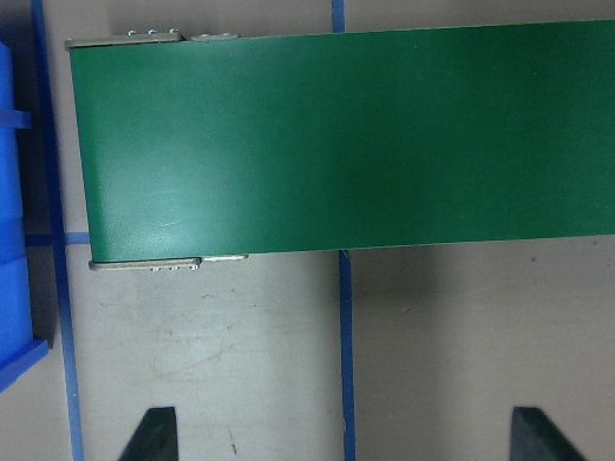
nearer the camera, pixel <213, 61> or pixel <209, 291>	Pixel <213, 61>.
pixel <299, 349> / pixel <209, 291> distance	9.2 centimeters.
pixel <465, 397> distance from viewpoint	48.3 centimeters.
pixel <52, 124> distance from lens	44.7 centimeters.
